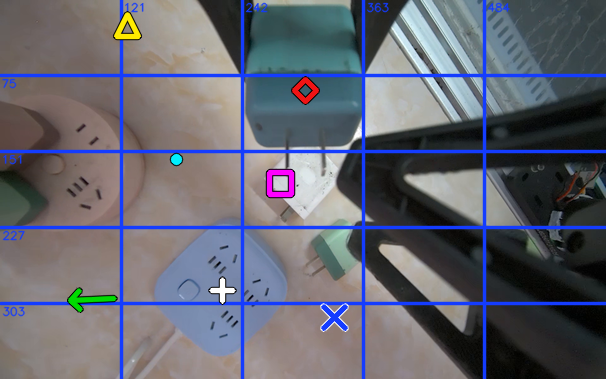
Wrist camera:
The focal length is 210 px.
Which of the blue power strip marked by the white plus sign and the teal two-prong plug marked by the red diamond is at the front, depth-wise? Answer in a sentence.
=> Comparing how far the blue power strip marked by the white plus sign and the teal two-prong plug marked by the red diamond are from the camera, the nearer is the teal two-prong plug.
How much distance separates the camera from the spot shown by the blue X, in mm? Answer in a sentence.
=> Relative to the camera, the spot shown by the blue X sits at a depth of 241 mm.
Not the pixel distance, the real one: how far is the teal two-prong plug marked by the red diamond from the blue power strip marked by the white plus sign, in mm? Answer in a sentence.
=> A straight line from the teal two-prong plug marked by the red diamond to the blue power strip marked by the white plus sign would be 183 mm long.
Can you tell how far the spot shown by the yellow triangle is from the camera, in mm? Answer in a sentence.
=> The camera's distance to the spot shown by the yellow triangle comes out to 194 mm.
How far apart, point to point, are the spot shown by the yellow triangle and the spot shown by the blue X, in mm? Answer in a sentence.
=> The spot shown by the yellow triangle and the spot shown by the blue X sit about 343 mm from each other.
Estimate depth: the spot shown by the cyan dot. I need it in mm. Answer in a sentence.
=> The image puts the spot shown by the cyan dot at a depth of 206 mm.
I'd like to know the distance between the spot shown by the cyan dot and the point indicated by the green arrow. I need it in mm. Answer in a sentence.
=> The point indicated by the green arrow lies at a distance from the spot shown by the cyan dot of about 158 mm.
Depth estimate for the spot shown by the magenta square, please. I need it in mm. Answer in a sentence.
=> The camera sees the spot shown by the magenta square at a depth of 192 mm.
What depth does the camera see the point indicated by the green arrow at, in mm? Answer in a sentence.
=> From the viewpoint of this photo, the point indicated by the green arrow is 200 mm away.
